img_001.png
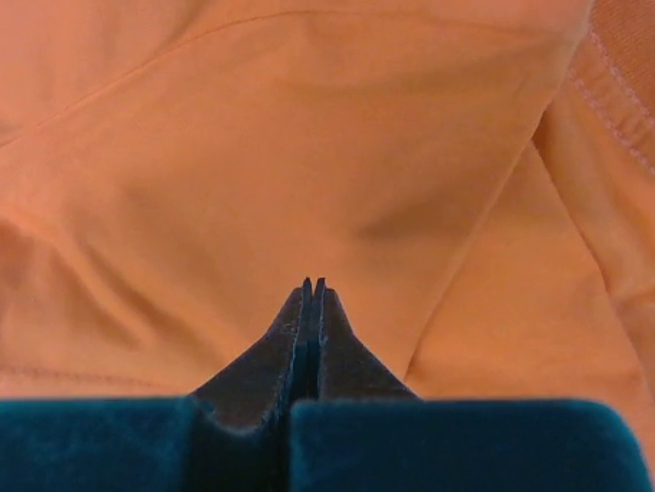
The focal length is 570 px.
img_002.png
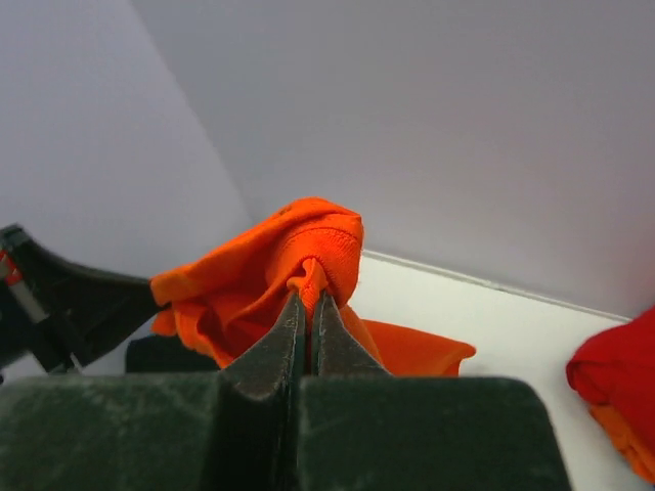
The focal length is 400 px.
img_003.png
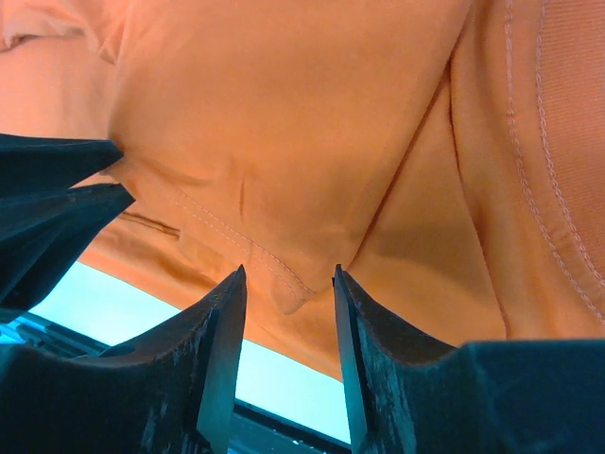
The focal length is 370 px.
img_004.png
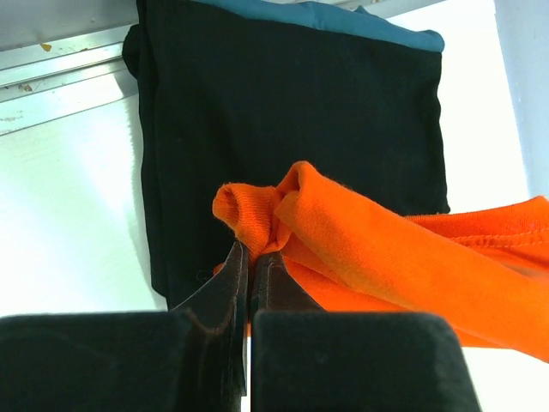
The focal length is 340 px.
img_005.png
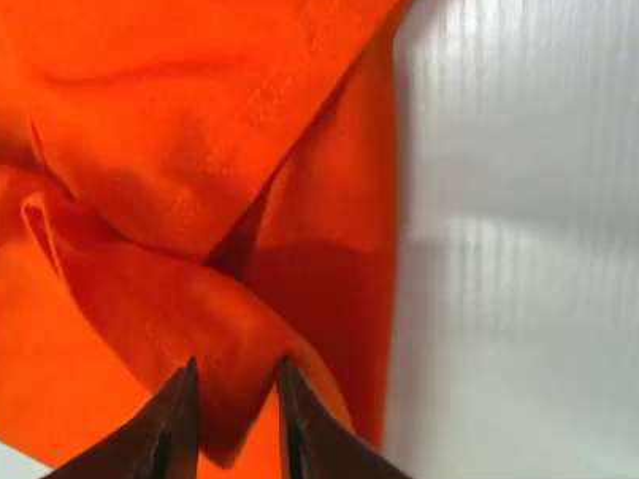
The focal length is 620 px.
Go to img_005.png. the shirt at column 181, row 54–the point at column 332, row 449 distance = 13.2cm
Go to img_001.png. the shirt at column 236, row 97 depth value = 14.9cm
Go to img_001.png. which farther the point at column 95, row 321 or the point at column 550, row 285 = the point at column 95, row 321
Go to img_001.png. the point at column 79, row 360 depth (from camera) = 19.9cm
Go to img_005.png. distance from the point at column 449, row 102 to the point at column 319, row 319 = 7.6cm
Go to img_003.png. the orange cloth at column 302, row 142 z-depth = 15.7cm
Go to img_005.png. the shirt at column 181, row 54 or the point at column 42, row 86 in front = the shirt at column 181, row 54
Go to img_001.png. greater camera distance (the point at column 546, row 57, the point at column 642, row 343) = the point at column 642, row 343
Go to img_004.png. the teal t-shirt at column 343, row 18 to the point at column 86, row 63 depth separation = 4.6cm
